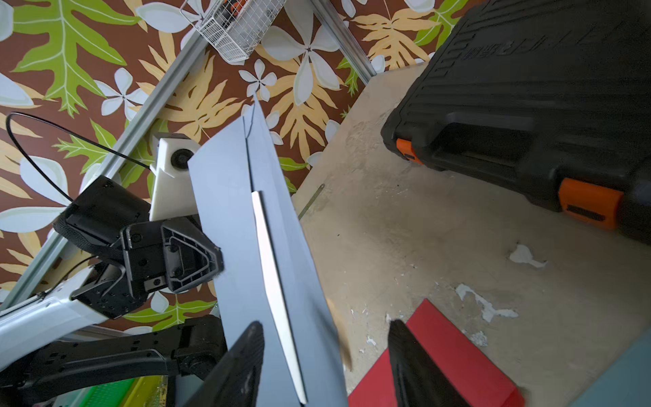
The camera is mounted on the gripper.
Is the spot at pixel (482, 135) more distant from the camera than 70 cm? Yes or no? no
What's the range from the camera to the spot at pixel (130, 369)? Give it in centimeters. approx. 37 cm
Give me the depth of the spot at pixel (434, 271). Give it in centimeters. approx. 31 cm
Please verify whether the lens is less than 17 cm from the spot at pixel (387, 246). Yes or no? no
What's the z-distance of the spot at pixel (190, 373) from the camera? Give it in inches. approx. 16 in
